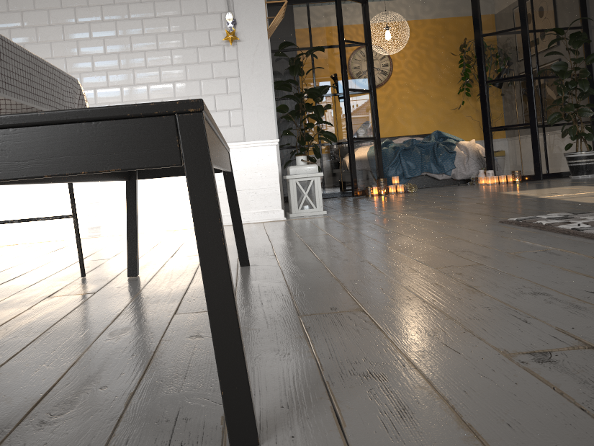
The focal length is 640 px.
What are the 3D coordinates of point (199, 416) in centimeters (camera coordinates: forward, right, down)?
(95, -14, 28)

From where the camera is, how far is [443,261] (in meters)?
2.19

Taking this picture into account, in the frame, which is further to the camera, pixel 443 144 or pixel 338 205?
pixel 443 144

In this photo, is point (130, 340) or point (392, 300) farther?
point (392, 300)

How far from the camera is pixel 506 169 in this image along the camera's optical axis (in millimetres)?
7526

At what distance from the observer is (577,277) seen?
5.75ft

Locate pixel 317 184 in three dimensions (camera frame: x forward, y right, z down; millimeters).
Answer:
(4918, 155, -302)

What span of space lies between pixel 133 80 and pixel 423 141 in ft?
16.0

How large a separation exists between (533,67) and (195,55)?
4.77 m

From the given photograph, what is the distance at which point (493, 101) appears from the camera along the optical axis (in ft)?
24.7

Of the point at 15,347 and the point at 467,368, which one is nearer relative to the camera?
the point at 467,368

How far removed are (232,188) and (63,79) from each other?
0.73 meters

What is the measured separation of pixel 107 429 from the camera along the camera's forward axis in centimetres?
94

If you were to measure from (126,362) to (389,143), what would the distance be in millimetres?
7467

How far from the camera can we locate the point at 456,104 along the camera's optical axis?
10.3 meters

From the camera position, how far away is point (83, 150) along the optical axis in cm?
86

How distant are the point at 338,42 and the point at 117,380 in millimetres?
6285

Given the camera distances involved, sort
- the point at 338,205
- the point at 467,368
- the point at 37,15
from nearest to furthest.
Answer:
the point at 467,368, the point at 37,15, the point at 338,205

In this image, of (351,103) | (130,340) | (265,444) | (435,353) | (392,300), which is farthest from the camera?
(351,103)

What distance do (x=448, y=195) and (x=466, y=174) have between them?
213cm

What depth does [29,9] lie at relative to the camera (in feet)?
14.5

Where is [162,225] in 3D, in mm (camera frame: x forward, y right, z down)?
(4624, -979, 14)

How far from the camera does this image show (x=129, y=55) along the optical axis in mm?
4503
